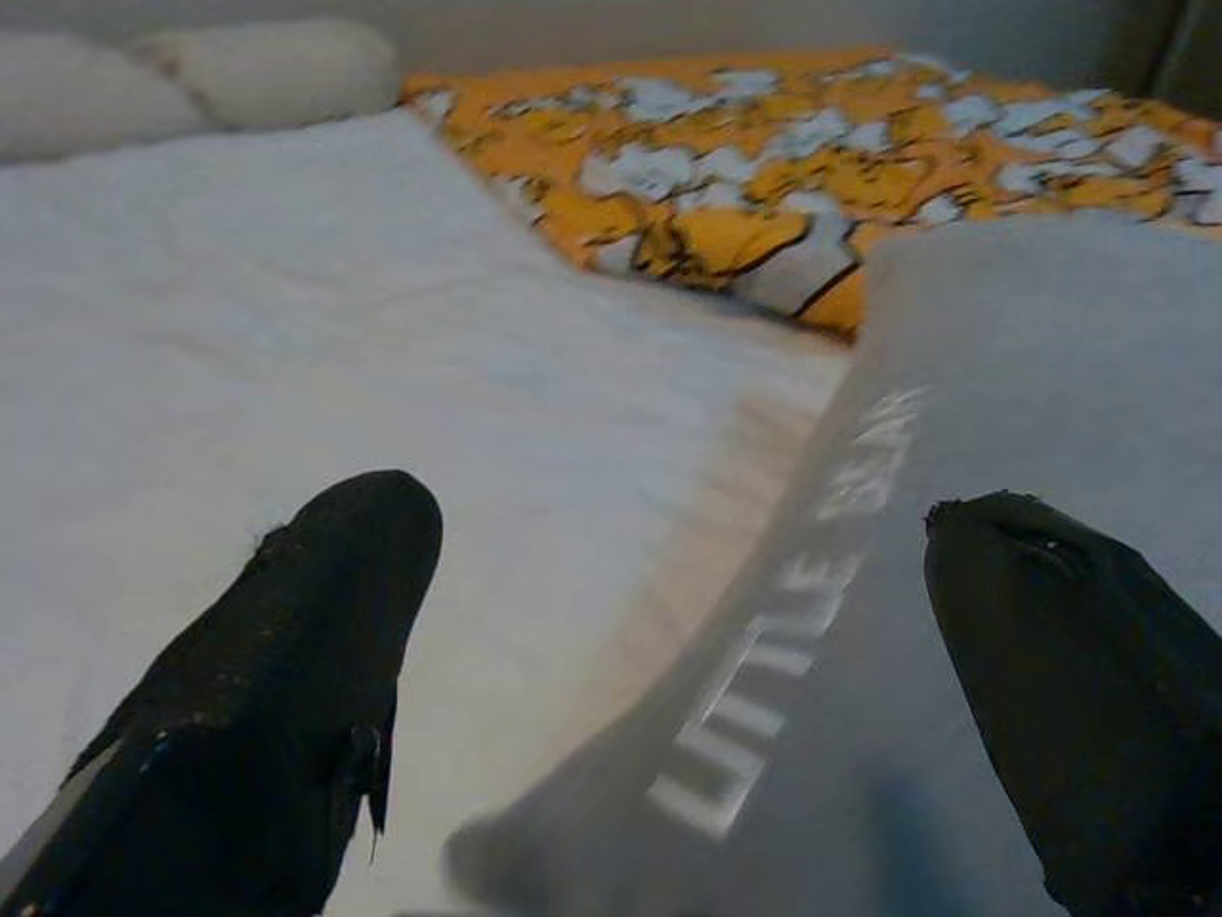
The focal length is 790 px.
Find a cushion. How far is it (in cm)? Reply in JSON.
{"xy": [745, 176], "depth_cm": 78.3}
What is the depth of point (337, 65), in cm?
99.3
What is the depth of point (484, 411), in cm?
48.0
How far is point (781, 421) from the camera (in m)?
0.471
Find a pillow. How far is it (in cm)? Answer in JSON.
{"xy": [260, 75], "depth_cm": 95.7}
